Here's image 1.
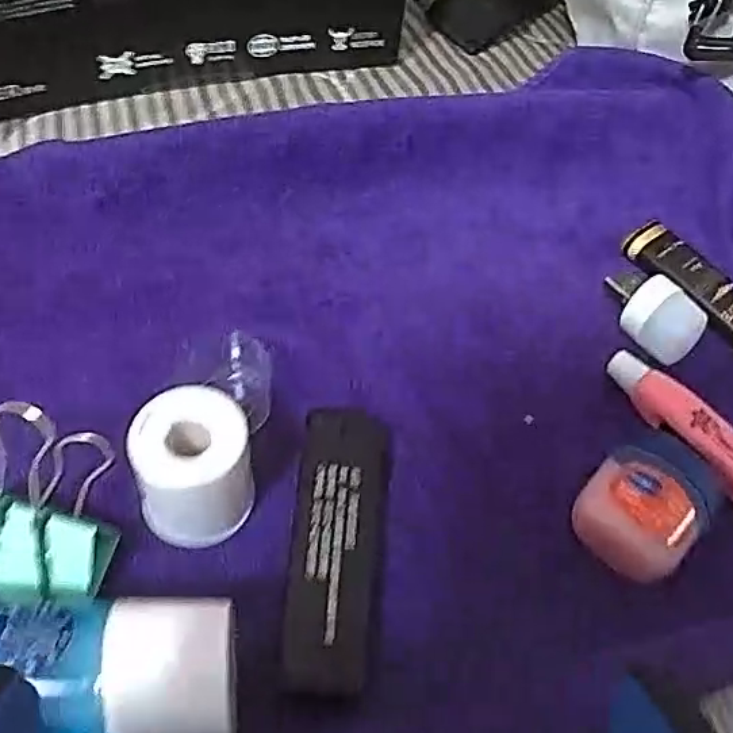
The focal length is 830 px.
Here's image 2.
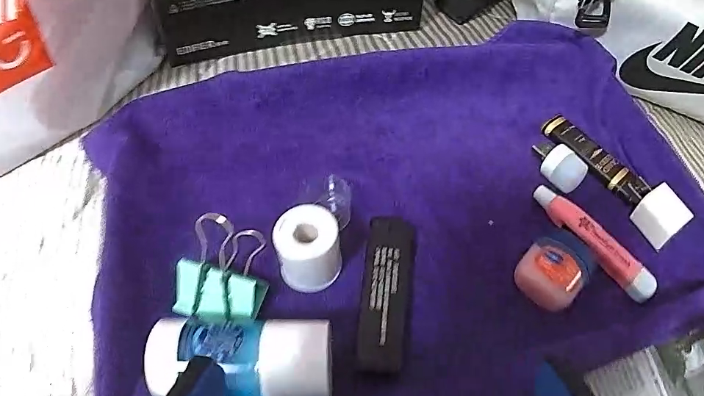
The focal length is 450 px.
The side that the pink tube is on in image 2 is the right.
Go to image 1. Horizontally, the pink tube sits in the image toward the right.
